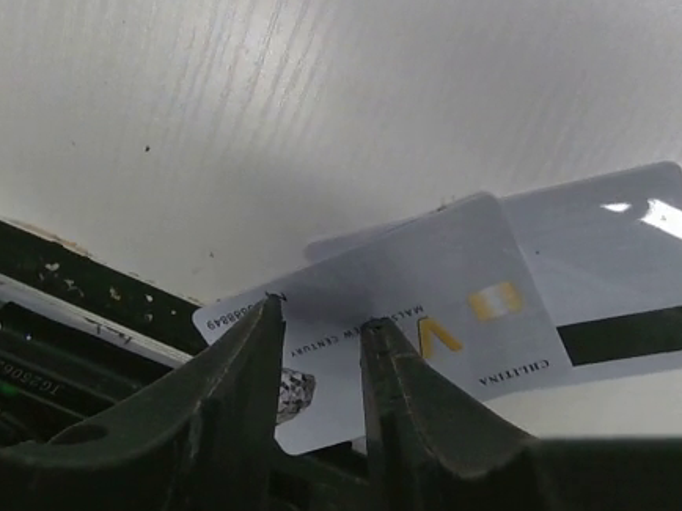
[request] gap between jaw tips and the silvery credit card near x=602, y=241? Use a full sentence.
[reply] The silvery credit card near x=602, y=241 sits 6.9cm from the gripper's fingertips.
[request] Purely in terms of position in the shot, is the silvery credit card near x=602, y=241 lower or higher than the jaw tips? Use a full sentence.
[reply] The silvery credit card near x=602, y=241 is higher in the shot.
